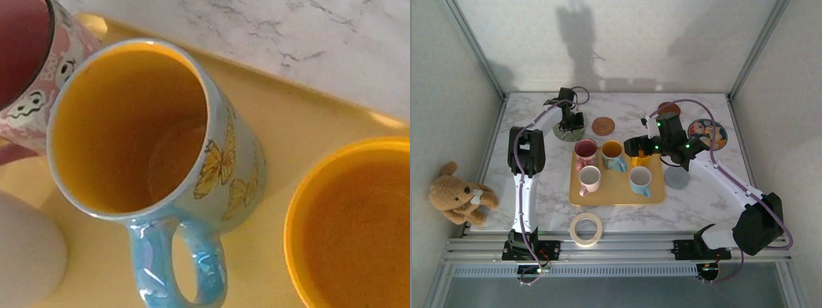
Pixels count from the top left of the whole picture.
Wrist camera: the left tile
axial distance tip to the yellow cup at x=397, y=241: 129 mm
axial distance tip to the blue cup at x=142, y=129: 192 mm
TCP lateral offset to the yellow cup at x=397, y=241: Right 114 mm
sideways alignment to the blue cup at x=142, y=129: Left 28 mm
